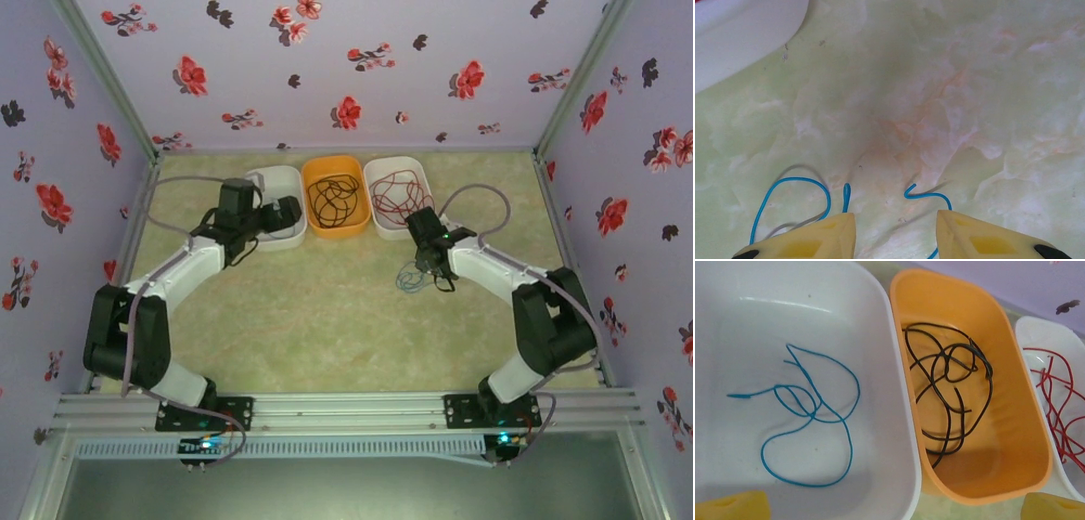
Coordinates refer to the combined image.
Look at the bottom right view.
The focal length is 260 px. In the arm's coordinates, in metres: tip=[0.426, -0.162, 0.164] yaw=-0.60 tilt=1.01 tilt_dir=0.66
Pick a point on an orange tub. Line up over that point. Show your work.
Orange tub: at (1008, 474)
Going straight down, the gripper lands at: (822, 507)
Gap right in the image ≈ 0.195 m
Gap up in the image ≈ 0.041 m
Image right, in the arm's axes = (cos(yaw), sin(yaw)) = (cos(-0.60), sin(-0.60)) = (0.825, -0.565)
Image up, in the arm's axes = (-sin(yaw), cos(yaw)) = (0.565, 0.825)
Move = gap right × image right + gap up × image up = 0.195 × (0.825, -0.565) + 0.041 × (0.565, 0.825) = (0.184, -0.076) m
Target = tip + move = (0.426, -0.162) + (0.184, -0.076) = (0.610, -0.238) m
Length of the move = √(0.184² + (-0.076)²) = 0.199 m
Lined up to begin with (within 0.02 m)? 0.199 ≥ 0.02, so no
